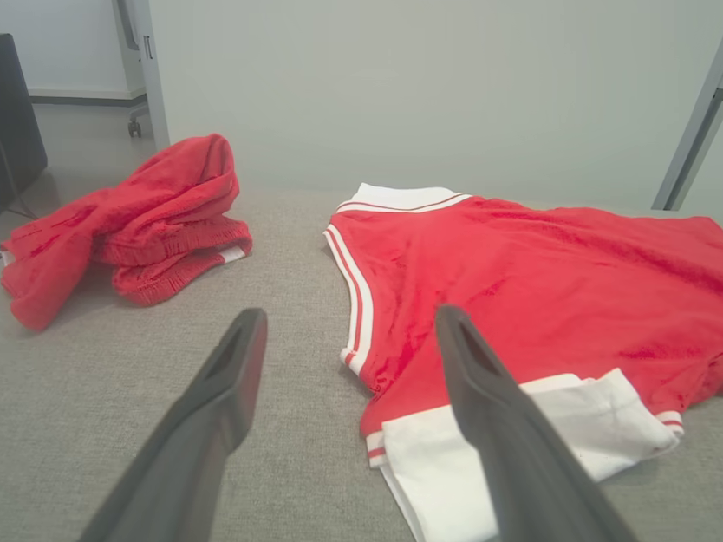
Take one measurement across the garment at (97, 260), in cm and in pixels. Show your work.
Real span ≈ 16.9 cm
Edge pixels: (11, 307), (237, 185)
Span in pixels = √((237 - 11)² + (307 - 185)²) = 257 px
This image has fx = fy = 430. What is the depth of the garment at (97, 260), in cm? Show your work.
Depth = focal length · real span / span in pixels = 430 · 16.9 / 257 = 28.3 cm
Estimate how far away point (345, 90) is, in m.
0.753
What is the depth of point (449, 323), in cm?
9.6
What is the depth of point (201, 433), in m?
0.071
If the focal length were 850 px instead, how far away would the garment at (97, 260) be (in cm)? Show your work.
Depth = focal length · real span / span in pixels = 850 · 16.9 / 257 = 55.9 cm
